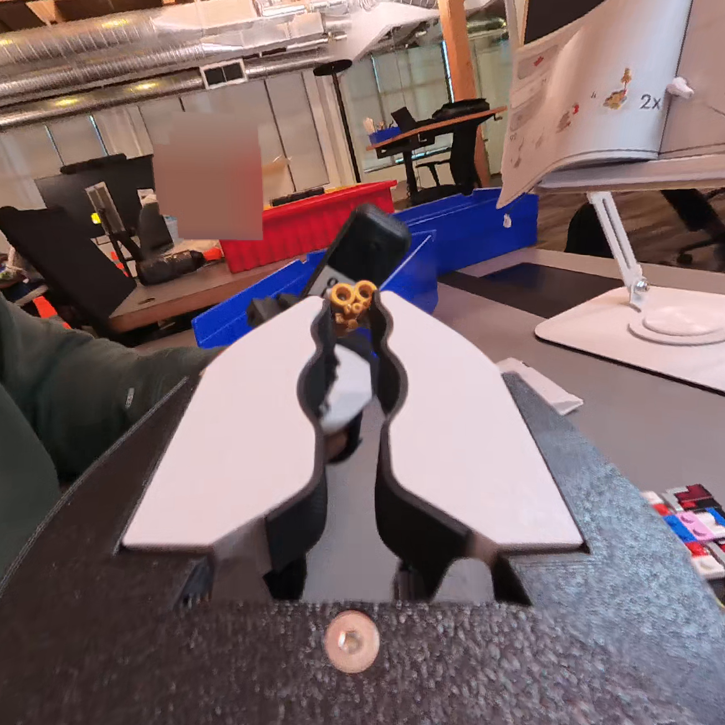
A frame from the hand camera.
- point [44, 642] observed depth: 5 cm.
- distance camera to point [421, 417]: 9 cm.
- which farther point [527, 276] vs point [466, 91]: Point [466, 91].
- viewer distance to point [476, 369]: 10 cm.
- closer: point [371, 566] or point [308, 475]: Point [308, 475].
